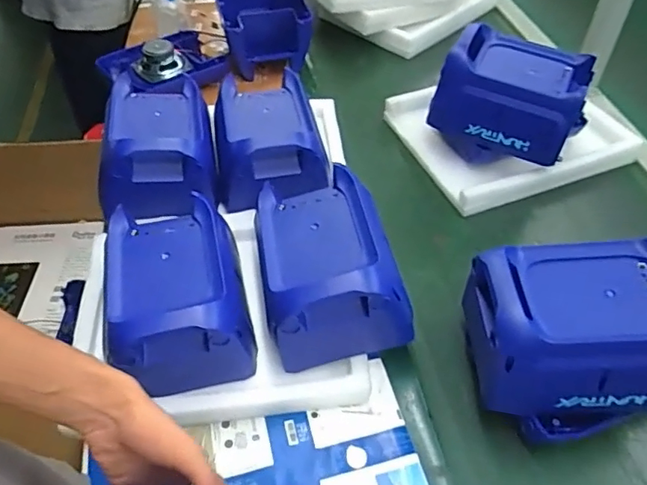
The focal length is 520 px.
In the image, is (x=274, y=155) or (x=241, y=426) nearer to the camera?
(x=241, y=426)

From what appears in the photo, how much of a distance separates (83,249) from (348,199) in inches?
29.15

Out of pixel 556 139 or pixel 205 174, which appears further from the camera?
pixel 556 139

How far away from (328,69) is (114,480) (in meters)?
1.041

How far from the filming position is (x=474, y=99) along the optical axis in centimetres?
80.9

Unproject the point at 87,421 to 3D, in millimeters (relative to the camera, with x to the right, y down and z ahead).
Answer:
(-185, 140, 408)

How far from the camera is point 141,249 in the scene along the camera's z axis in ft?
2.117

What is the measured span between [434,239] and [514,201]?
14.8 cm

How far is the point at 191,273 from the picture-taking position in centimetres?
61.5

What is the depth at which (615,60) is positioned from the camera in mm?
1550

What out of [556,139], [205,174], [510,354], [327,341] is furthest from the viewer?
[556,139]

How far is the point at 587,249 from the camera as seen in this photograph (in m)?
0.598

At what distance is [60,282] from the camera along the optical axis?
42.30 inches

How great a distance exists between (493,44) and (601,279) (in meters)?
0.459

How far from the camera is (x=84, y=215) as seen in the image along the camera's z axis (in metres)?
1.191

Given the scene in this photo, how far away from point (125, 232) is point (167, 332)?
175 mm

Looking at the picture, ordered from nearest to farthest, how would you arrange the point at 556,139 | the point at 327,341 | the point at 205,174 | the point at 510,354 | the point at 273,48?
the point at 510,354, the point at 327,341, the point at 205,174, the point at 556,139, the point at 273,48

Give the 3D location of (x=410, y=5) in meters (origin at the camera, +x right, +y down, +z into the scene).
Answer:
(0.192, -0.526, 1.158)

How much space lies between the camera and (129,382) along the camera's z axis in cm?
41.5

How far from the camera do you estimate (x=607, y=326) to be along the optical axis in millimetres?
525

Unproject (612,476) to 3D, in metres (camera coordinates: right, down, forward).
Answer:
(0.326, 0.264, 0.598)

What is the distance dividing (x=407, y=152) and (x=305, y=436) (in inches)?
21.83

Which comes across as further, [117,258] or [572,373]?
[117,258]
